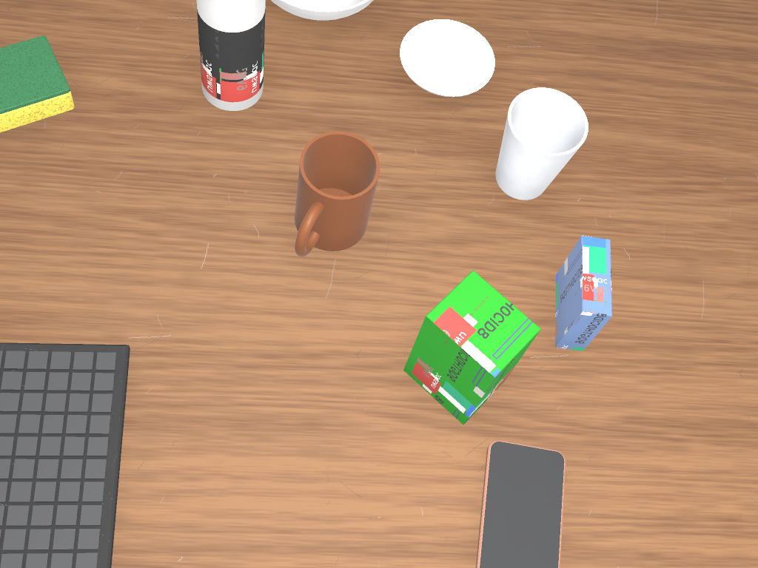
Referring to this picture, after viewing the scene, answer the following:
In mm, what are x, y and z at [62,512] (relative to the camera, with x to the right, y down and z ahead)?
(-255, 184, 778)

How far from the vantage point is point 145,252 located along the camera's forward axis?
0.91 metres

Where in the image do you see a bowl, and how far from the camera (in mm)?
[447,58], 1048 mm

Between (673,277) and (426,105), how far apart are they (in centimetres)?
30.9

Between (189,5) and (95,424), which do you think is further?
(189,5)

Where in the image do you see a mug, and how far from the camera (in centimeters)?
[339, 177], 93.8 centimeters

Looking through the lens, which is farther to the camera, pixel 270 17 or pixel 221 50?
pixel 270 17

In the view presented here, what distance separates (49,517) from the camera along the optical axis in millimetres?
775

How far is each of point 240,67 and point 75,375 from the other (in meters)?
0.33

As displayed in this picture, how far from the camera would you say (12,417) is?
80.6 centimetres

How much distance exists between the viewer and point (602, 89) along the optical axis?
3.480 feet

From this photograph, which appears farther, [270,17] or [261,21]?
[270,17]

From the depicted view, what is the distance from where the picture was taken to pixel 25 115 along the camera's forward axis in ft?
3.07

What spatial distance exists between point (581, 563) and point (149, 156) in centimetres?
55.6

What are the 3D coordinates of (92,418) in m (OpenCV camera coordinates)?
(-0.242, 0.113, 0.814)

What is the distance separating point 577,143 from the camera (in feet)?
3.02

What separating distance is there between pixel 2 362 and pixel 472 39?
582mm

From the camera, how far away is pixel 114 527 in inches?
31.08

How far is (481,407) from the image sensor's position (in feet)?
2.89
